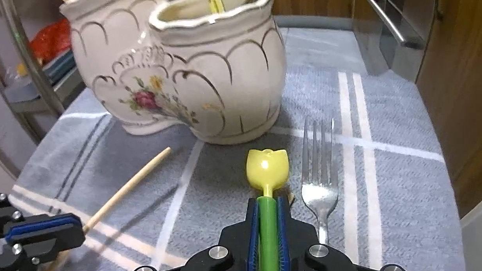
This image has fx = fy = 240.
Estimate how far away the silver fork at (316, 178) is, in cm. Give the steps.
Real size ≈ 2.4 cm
Edge pixels: (301, 179), (338, 178)
Size in pixels = √((338 − 301)² + (179 − 178)²) = 37 px
Depth = focal length × real size ÷ size in pixels = 240 × 2.4 ÷ 37 = 15.6 cm
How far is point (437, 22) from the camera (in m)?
0.378
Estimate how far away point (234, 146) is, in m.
0.178
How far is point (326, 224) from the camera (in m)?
0.133
